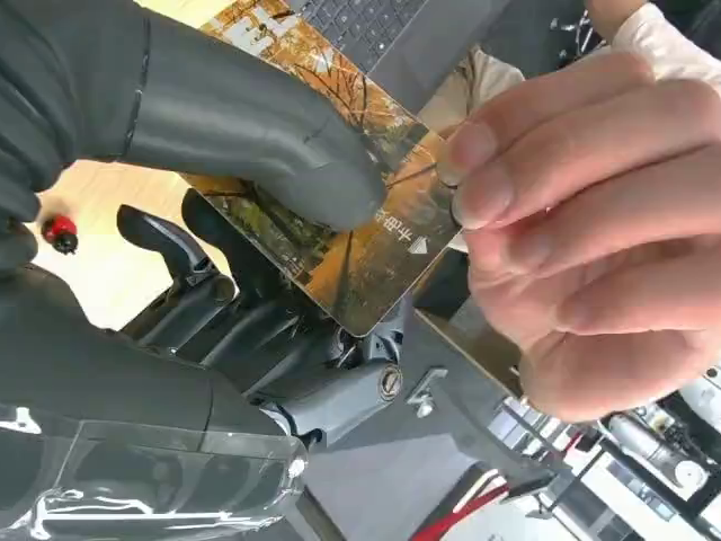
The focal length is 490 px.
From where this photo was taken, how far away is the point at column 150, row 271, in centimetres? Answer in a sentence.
The camera is separated from the point at column 150, row 271 by 46.4 centimetres.
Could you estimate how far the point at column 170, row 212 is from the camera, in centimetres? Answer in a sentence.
From where the picture was taken, the point at column 170, row 212 is about 43.7 centimetres away.
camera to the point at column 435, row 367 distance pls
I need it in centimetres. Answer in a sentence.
The point at column 435, row 367 has a depth from the camera of 341.1 centimetres.
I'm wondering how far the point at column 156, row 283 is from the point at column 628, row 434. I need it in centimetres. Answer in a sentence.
Measured point to point, the point at column 628, row 434 and the point at column 156, row 283 are 166.1 centimetres apart.
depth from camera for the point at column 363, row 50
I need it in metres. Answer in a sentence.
The depth of the point at column 363, row 50 is 0.469 metres.
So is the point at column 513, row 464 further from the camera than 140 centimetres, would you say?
Yes
